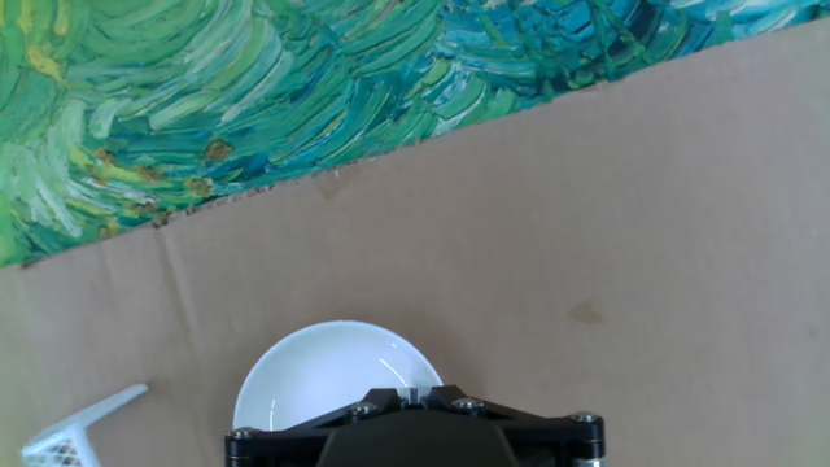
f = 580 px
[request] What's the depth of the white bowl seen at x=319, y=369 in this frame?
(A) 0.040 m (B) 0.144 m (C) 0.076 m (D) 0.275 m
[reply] (D)
